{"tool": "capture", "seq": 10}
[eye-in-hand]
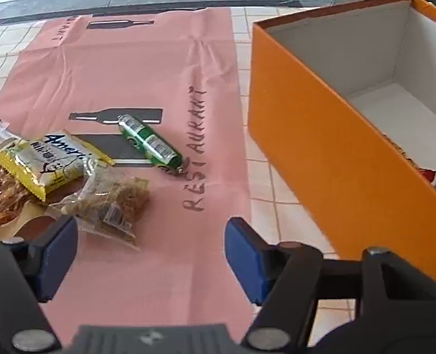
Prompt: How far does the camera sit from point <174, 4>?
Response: ~1495 mm.

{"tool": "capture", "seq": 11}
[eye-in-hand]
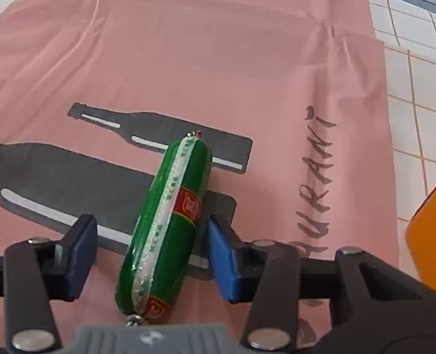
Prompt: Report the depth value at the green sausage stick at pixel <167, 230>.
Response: ~134 mm.

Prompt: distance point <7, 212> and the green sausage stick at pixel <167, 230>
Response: ~84 mm.

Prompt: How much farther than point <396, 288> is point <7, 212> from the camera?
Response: ~84 mm.

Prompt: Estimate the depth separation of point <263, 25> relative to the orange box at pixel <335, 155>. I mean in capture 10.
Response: ~46 mm.

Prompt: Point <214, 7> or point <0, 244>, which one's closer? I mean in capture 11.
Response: Point <0, 244>.

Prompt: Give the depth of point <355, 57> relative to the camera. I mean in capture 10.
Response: ~395 mm.

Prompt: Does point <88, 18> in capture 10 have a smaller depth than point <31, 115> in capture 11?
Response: Nope.

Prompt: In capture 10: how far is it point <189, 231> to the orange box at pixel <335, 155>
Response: ~126 mm.

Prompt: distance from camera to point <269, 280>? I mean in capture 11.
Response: ~84 mm.

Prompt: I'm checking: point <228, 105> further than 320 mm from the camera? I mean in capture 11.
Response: Nope.

